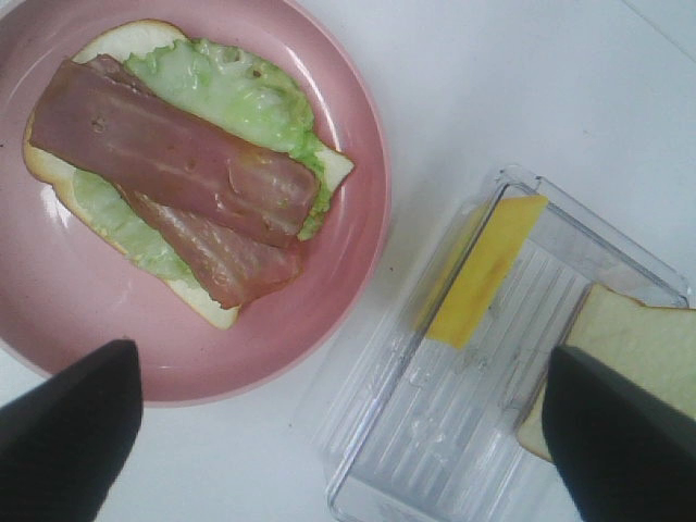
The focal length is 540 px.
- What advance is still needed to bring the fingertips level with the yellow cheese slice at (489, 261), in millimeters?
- 126 mm
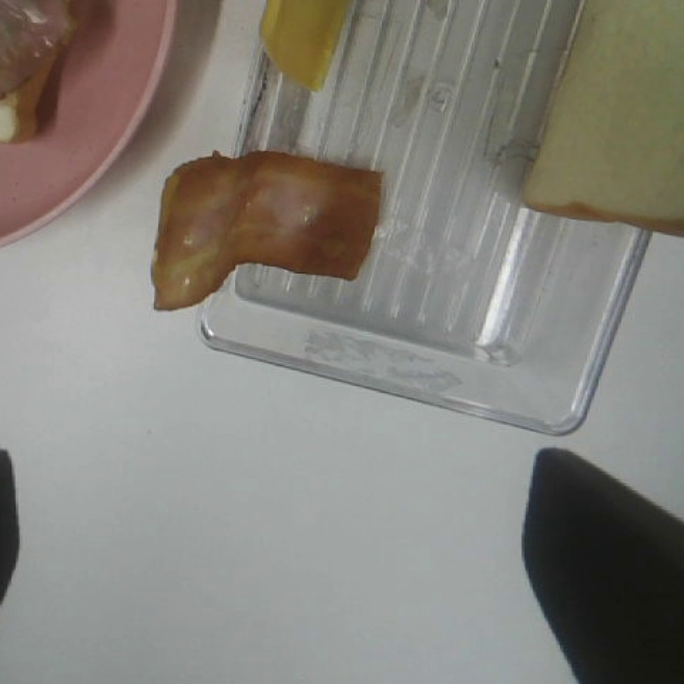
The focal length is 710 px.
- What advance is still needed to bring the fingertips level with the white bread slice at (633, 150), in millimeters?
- 102 mm
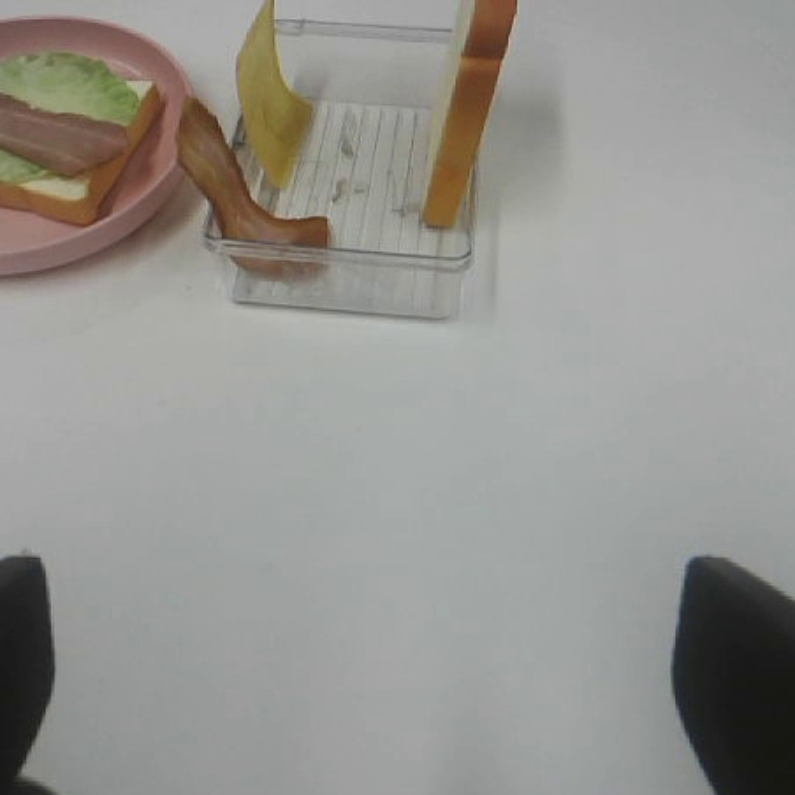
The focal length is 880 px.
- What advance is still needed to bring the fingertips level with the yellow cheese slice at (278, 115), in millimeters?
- 429 mm
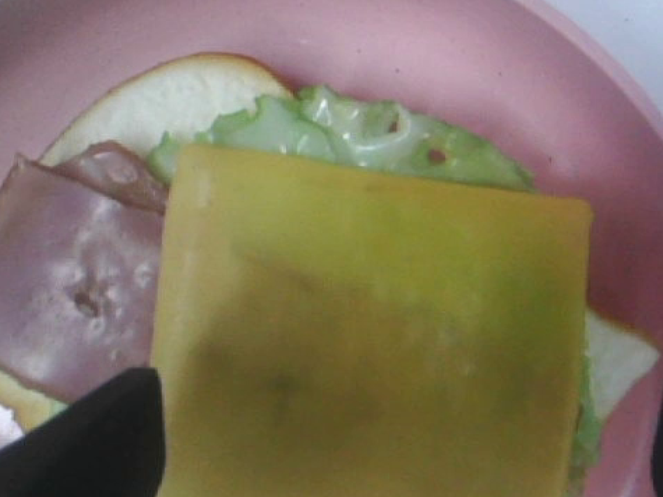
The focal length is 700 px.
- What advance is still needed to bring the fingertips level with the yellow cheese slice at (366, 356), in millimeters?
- 19 mm
